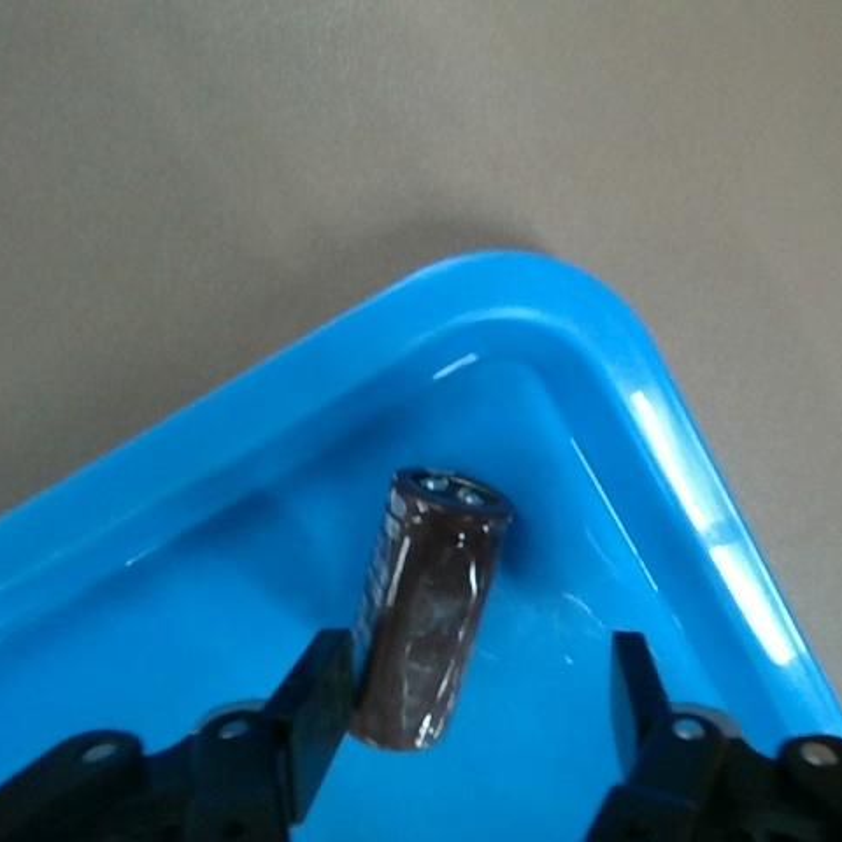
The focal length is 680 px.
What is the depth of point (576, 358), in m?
0.14
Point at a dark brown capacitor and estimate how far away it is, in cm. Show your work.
Position in the image: (444, 525)
Endpoints: (378, 746), (458, 475)
Span in the image = sqrt((458 - 378)^2 + (746 - 475)^2) = 283 px
True span: about 6.5 cm
Depth = focal length * true span / span in the image = 680 * 6.5 / 283 = 15.6 cm
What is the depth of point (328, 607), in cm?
17.6
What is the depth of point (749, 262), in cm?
17.2
